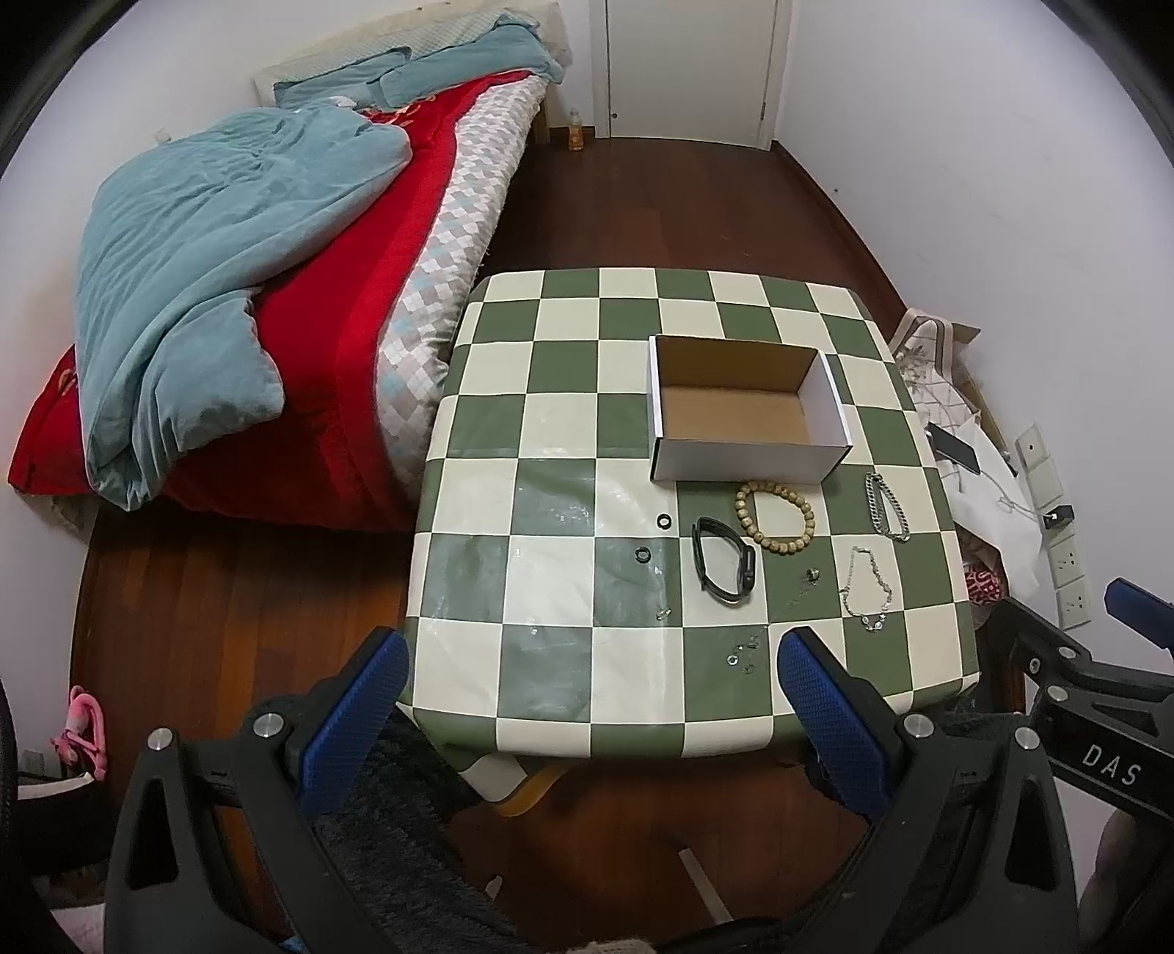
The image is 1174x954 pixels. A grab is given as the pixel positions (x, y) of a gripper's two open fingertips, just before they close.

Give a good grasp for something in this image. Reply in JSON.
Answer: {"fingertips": [[695, 486], [723, 434]]}

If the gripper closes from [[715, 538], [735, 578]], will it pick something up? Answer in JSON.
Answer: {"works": false, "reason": "too_narrow"}

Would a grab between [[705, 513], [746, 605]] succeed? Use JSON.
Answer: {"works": true}

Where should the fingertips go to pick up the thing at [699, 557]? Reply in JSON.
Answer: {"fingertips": [[685, 564], [759, 558]]}

